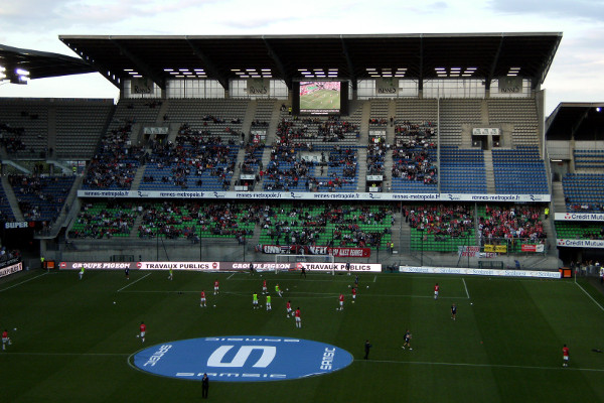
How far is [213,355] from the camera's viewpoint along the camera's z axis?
37.8 m

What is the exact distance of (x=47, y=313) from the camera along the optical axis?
47.5 meters

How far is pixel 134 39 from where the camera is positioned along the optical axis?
72.7m

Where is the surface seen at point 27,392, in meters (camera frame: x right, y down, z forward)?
(-12.16, 8.46, 32.22)

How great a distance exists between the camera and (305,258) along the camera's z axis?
66.2m

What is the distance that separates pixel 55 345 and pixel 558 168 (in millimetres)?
56065

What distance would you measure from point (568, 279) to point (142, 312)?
34.8 metres

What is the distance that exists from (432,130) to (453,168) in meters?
6.47

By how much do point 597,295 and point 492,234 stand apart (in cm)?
1577

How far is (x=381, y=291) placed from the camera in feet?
179

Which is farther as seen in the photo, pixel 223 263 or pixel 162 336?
pixel 223 263

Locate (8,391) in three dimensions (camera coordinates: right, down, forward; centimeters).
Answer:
(-1305, 844, 3231)

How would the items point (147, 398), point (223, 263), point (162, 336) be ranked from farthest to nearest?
point (223, 263) → point (162, 336) → point (147, 398)

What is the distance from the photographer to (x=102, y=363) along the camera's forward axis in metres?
36.5

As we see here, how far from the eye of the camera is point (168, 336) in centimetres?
4166

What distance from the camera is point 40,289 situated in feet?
183

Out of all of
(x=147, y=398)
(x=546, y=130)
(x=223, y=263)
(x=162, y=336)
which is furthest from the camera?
(x=546, y=130)

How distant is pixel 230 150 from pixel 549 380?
170 ft

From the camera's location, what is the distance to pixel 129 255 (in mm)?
67375

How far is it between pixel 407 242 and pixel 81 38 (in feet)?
124

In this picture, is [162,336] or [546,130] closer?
[162,336]

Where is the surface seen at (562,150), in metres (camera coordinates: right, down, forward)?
(27.86, -5.44, 77.81)

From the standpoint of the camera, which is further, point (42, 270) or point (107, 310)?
point (42, 270)
